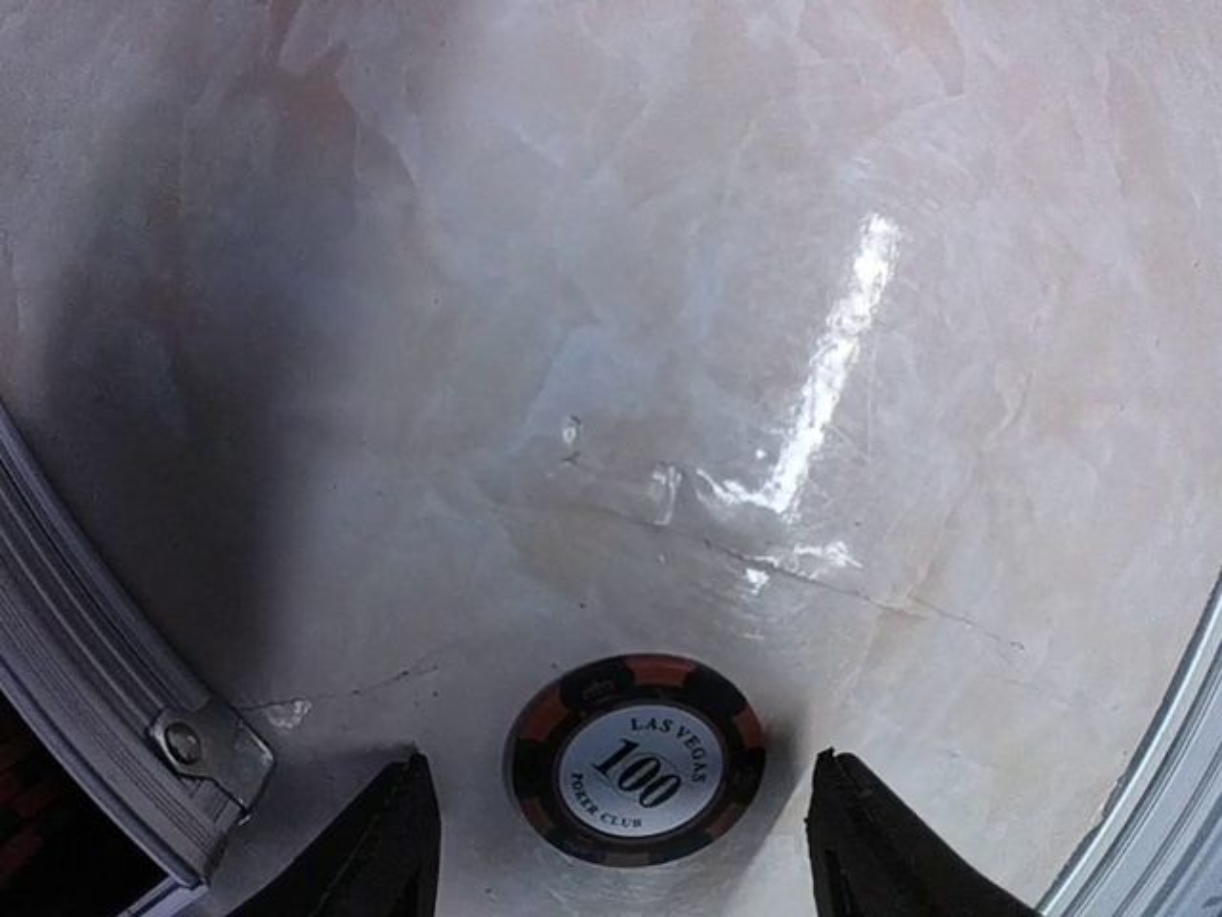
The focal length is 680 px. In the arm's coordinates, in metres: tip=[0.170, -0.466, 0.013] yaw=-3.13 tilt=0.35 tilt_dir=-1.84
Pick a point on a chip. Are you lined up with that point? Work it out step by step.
Chip: at (634, 755)
Going straight down, the gripper lands at: (618, 777)
Gap right in the picture ≈ 0.003 m
Gap up in the picture ≈ 0.005 m
Picture right, in the arm's axes = (cos(yaw), sin(yaw)) = (cos(-3.13), sin(-3.13)) = (-1.000, -0.012)
Picture up, in the arm's axes = (-sin(yaw), cos(yaw)) = (0.012, -1.000)
Move = gap right × picture right + gap up × picture up = 0.003 × (-1.000, -0.012) + 0.005 × (0.012, -1.000) = (-0.003, -0.005) m
New position = tip + move = (0.170, -0.466) + (-0.003, -0.005) = (0.167, -0.471) m
Length of the move = √((-0.003)² + (-0.005)²) = 0.006 m
Lined up (within 0.02 m)? 0.006 < 0.02, so yes
